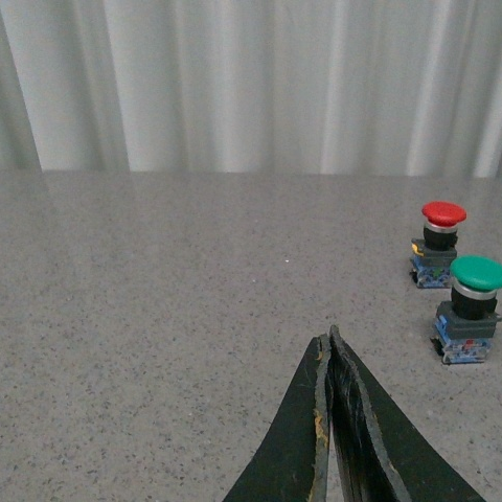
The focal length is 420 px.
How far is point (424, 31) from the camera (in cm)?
60.0
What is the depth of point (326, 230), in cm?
50.3
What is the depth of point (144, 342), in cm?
32.2
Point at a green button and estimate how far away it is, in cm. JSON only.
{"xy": [478, 272], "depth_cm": 27.7}
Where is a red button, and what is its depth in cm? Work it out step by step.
Location: (441, 213)
Endpoints: (423, 213), (465, 213)
Span in the image = 465 - 423 = 42 px
Physical span: about 3.7 cm
Distance = focal length * physical span / span in the image = 420 * 3.7 / 42 = 37.0 cm
